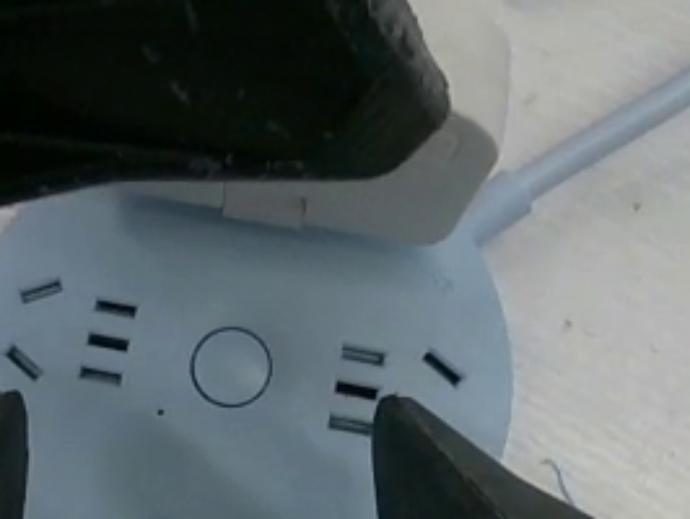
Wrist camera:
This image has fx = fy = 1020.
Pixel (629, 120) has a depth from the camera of 0.23 metres.
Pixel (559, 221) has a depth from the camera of 0.22 metres.
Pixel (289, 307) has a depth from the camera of 0.18 metres.
